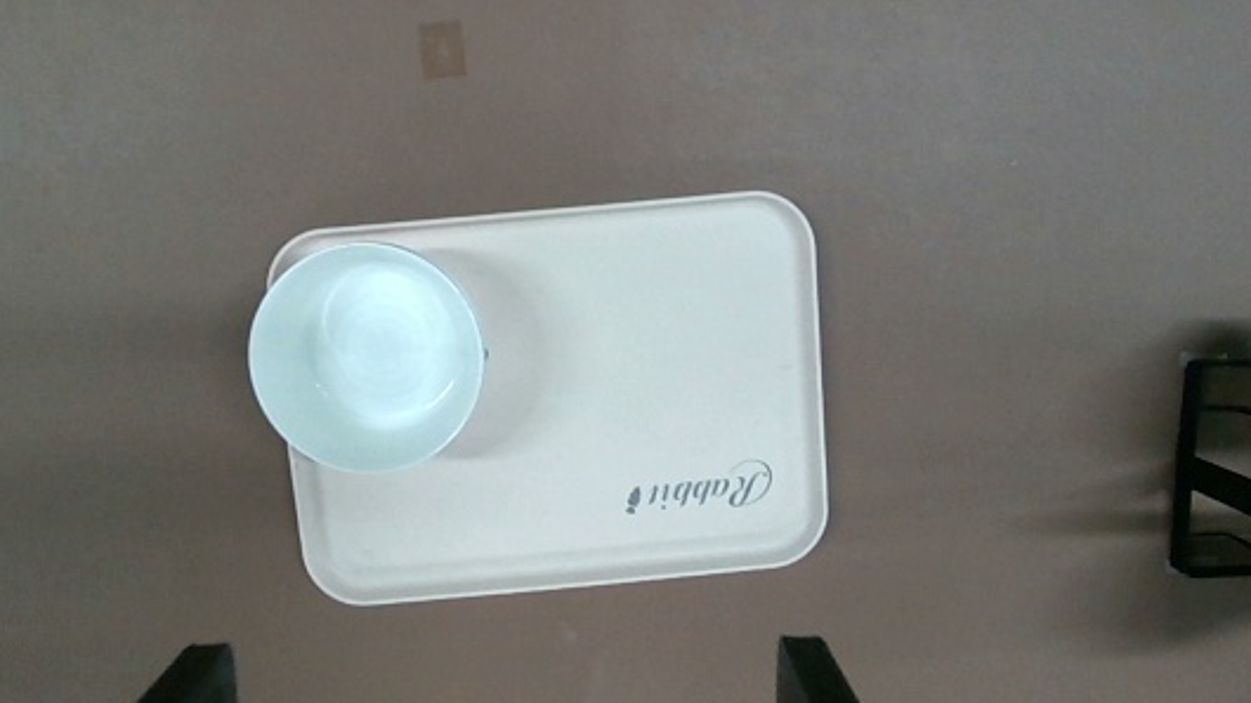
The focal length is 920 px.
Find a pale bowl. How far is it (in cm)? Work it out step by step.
Position in the image: (369, 357)
Endpoints: (249, 358), (485, 358)
Size in the image = 485 − 249 = 236 px
Actual size ≈ 11.9 cm
Distance = focal length × actual size / size in the image = 920 × 11.9 / 236 = 46.4 cm
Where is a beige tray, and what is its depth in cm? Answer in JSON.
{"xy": [657, 350], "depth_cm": 52.4}
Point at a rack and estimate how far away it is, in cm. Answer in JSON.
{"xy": [1223, 491], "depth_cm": 50.1}
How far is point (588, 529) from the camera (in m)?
0.54
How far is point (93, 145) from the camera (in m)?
0.50
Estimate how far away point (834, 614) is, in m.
0.55
